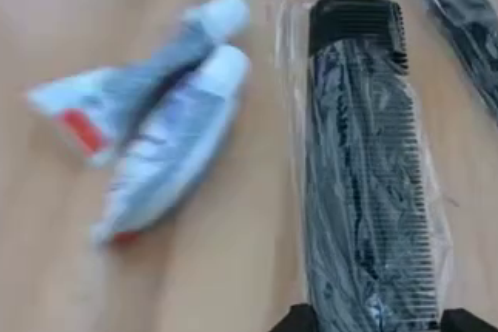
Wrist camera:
Copying the photo's arrangement of the black comb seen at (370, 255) and the white tube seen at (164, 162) onto a shelf, which side would the black comb occupy, left or right? -> Right
If the rule is 'grab the white tube unless it is closer to the camera than the black comb', should the white tube be grabbed? -> Yes
To tow the white tube farther from the black comb, which way should the robot drag it, right or left? -> Left
If a ripple spread out evenly in all directions from the camera, which object would it pass second, the white tube or the black comb? -> The white tube
